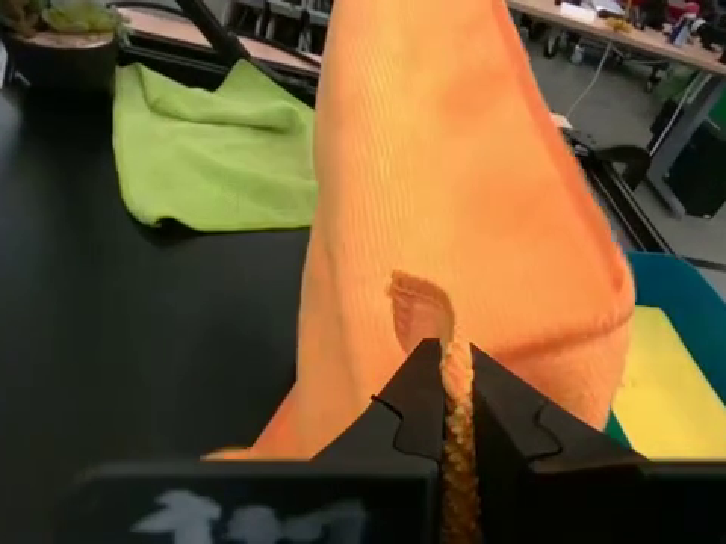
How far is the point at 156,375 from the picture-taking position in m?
0.312

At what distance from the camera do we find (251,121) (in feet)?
1.773

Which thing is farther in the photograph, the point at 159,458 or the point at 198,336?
the point at 198,336

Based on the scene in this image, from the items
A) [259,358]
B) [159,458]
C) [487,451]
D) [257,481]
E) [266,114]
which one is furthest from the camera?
[266,114]

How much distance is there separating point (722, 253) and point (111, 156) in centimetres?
274.4

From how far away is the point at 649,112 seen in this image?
3494mm

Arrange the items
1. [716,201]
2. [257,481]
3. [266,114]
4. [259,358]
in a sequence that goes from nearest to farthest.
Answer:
[257,481]
[259,358]
[266,114]
[716,201]

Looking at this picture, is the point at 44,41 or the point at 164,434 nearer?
the point at 164,434

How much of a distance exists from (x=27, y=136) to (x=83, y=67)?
91 mm

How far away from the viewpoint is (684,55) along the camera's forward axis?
75.86 inches

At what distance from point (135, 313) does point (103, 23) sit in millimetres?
333

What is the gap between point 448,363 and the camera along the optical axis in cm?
9.0

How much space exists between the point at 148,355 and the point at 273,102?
34.6cm

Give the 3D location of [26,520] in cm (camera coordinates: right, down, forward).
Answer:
(-16.0, 11.8, 24.2)

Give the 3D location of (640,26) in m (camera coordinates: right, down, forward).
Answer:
(1.225, -1.086, 2.088)

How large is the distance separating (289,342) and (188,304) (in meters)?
0.077

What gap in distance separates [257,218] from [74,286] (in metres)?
0.149

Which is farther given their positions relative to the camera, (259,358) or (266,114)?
(266,114)

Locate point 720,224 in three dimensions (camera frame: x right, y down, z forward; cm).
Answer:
(194.3, -26.0, 253.5)

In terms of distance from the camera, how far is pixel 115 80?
0.546 meters

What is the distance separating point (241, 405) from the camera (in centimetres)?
30.9

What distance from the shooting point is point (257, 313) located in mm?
367

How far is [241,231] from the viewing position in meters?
0.428
